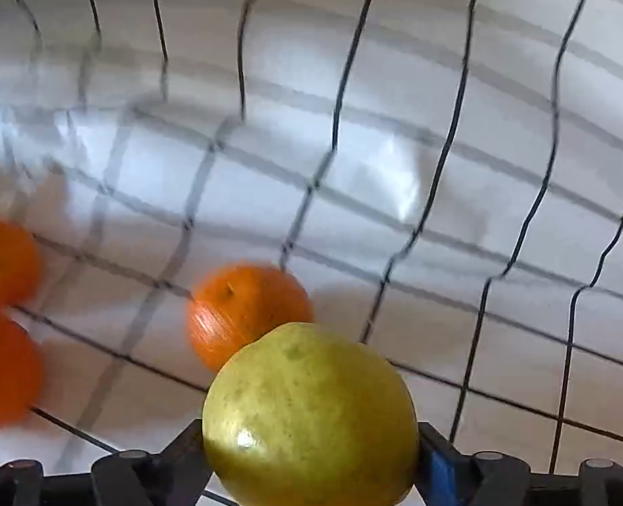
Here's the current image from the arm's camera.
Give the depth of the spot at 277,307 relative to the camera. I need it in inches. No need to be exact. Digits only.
7

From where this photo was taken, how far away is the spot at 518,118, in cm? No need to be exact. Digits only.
20

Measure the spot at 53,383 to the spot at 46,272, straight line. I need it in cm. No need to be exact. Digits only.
6

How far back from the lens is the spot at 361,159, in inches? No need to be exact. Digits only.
8

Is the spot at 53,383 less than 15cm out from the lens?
no

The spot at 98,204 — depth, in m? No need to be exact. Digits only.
0.23

